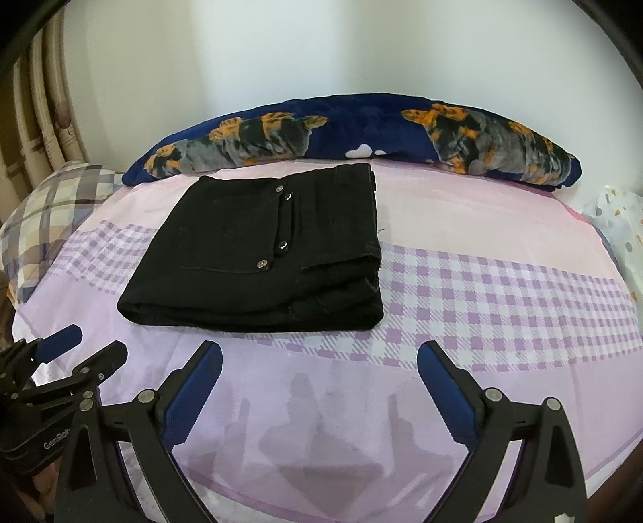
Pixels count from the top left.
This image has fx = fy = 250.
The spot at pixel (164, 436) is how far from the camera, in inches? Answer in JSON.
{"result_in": 2.0}

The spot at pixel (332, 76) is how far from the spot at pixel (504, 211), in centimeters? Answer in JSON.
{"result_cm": 43.3}

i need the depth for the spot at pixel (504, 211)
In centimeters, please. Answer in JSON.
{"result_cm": 30.8}

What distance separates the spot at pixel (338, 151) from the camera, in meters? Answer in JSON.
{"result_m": 0.407}

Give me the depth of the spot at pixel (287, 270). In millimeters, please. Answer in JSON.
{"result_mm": 194}

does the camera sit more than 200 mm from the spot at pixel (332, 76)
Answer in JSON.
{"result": true}

